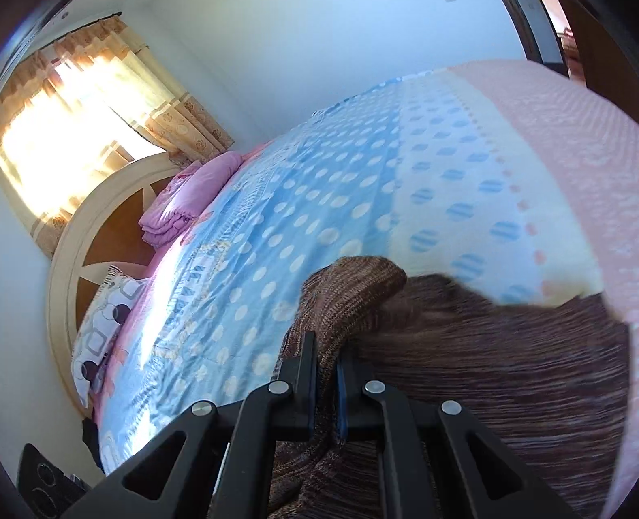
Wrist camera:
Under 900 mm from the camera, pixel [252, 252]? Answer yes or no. Yes
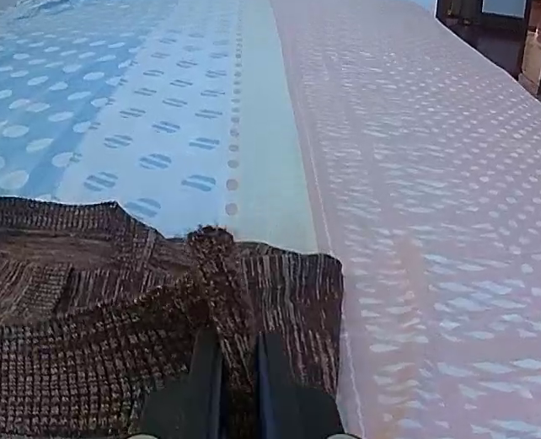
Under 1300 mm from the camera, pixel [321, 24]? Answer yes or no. Yes
